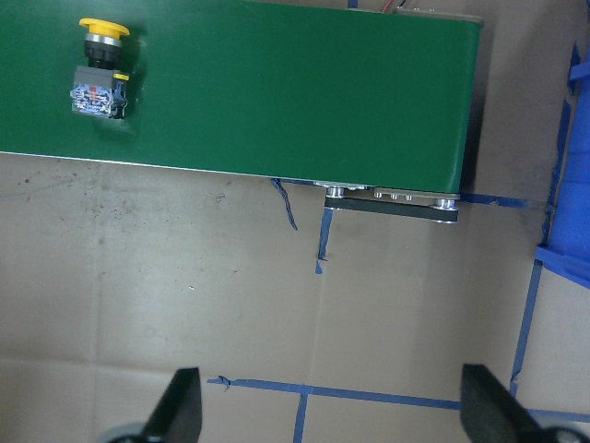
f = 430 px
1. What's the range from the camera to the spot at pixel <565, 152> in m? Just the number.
0.457
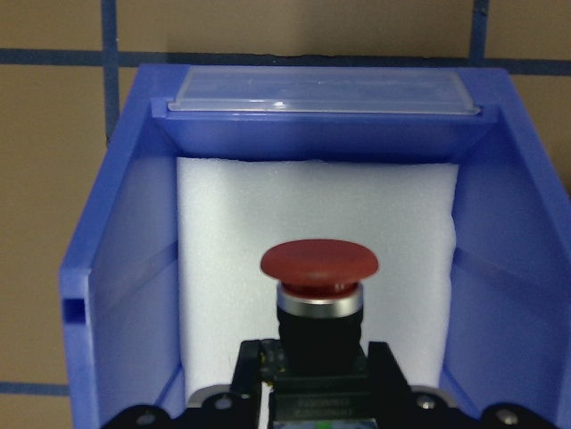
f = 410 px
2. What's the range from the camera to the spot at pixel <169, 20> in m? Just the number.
0.267
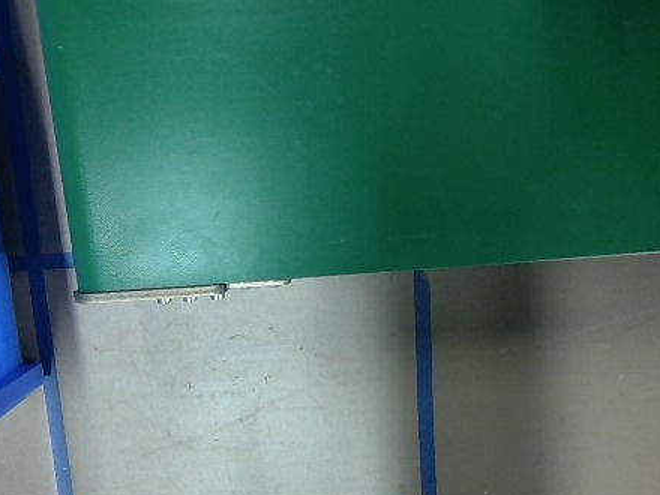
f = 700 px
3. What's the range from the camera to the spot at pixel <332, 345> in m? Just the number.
0.441
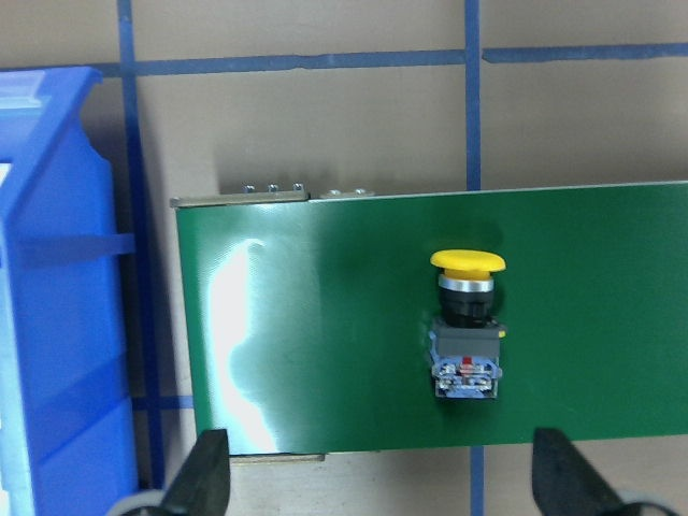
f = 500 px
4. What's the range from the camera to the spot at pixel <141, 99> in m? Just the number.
0.350
